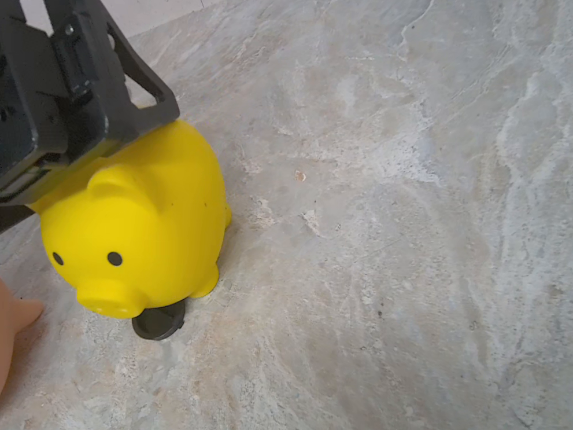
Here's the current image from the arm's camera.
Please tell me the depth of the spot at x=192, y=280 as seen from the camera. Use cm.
Approximately 21.5 cm
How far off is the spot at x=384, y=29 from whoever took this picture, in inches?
Approximately 14.5 in
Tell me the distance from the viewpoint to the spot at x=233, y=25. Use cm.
Approximately 45.7 cm
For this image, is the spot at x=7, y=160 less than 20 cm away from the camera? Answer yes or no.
Yes
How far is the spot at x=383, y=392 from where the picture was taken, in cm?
Approximately 19.2 cm
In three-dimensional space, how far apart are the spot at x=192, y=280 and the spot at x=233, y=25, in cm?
Approximately 33.5 cm
